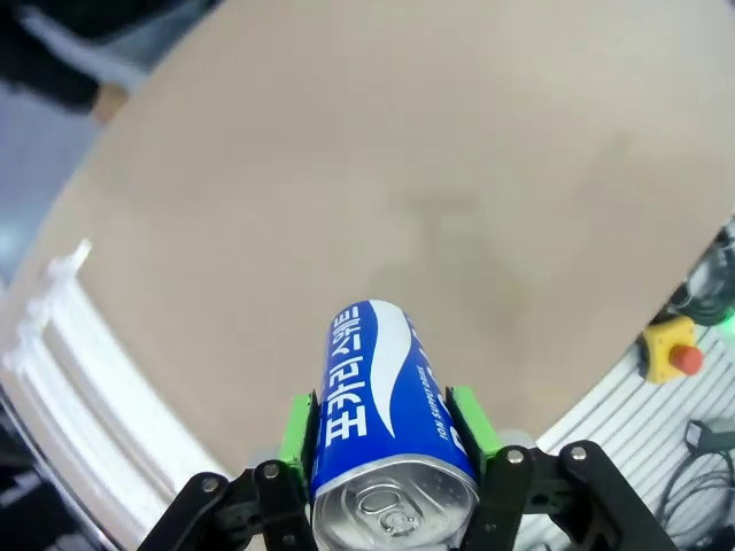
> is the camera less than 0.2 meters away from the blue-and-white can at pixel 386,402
Yes
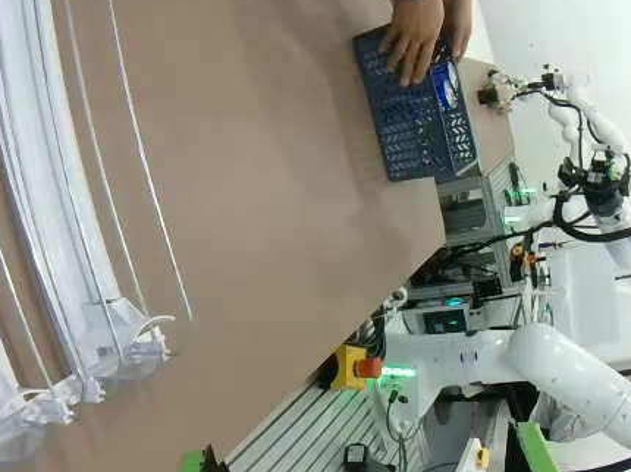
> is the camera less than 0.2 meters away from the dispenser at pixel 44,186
No
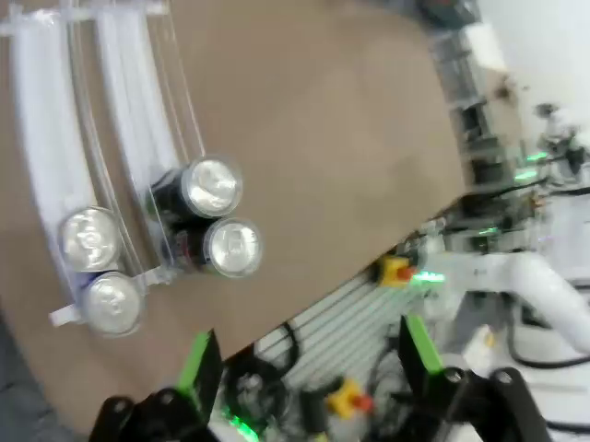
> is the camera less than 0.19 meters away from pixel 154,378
No
